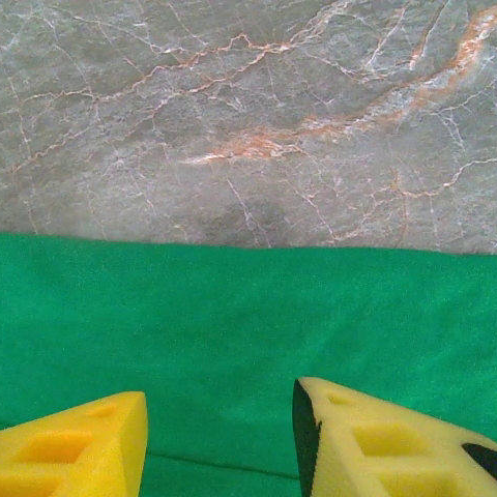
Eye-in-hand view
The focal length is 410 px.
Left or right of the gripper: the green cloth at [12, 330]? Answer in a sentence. To grasp the green cloth at [12, 330], the jaws have to slide left.
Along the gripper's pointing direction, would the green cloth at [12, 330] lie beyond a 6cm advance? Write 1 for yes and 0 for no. 0
